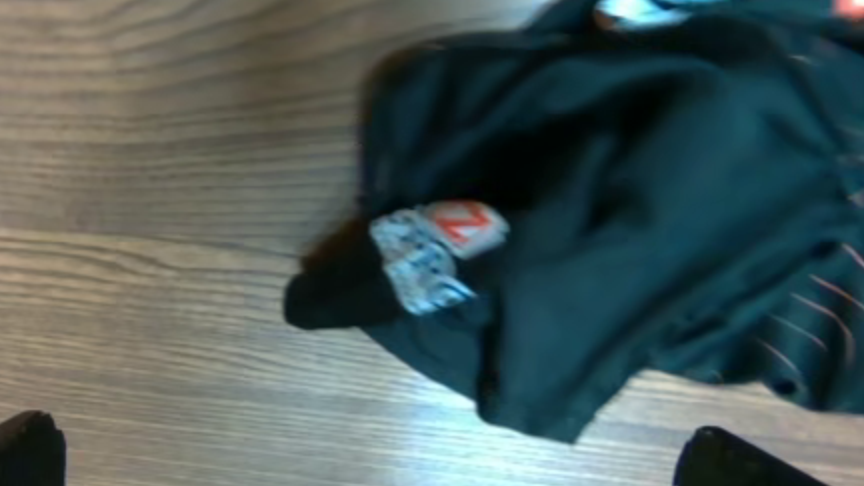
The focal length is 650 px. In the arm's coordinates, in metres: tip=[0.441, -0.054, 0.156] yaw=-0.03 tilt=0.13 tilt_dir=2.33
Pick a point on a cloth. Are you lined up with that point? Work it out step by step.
Cloth: pixel (739, 165)
Going straight down, the gripper lands at: (409, 181)
Gap right in the image ≈ 0.101 m
Gap up in the image ≈ 0.012 m
Image right, in the arm's axes = (cos(yaw), sin(yaw)) = (cos(-0.03), sin(-0.03)) = (1.000, -0.030)
Image up, in the arm's axes = (-sin(yaw), cos(yaw)) = (0.030, 1.000)
Move = gap right * image right + gap up * image up = 0.101 * (1.000, -0.030) + 0.012 * (0.030, 1.000) = (0.101, 0.009) m
New position = tip + move = (0.441, -0.054) + (0.101, 0.009) = (0.542, -0.045) m
Distance to move = sqrt(0.101^2 + 0.009^2) = 0.101 m
Lined up (within 0.02 m)? 0.101 >= 0.02, so no
